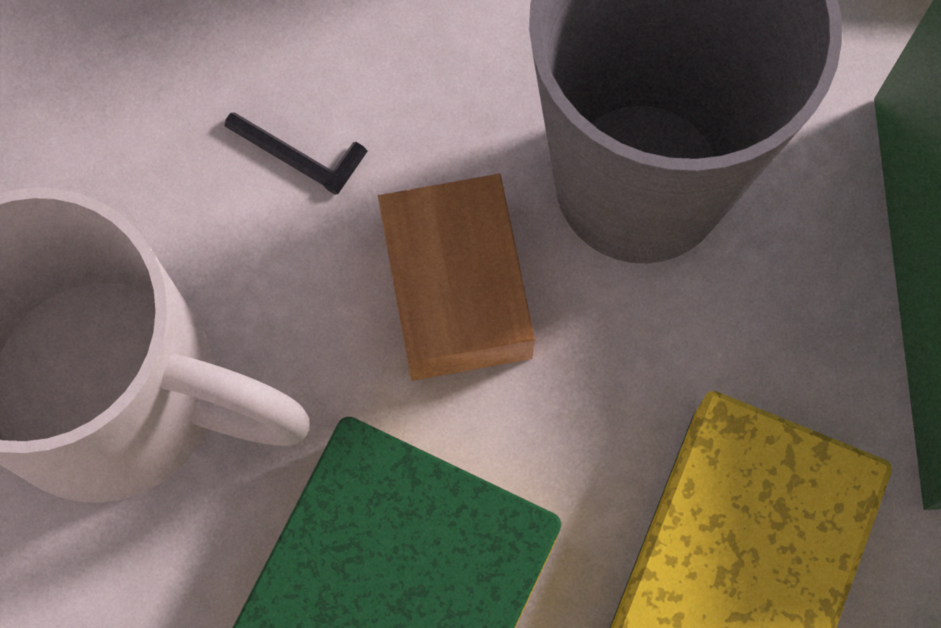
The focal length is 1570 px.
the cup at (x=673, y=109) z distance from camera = 501 mm
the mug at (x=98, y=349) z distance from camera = 483 mm
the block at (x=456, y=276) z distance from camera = 467 mm
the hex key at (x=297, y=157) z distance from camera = 498 mm
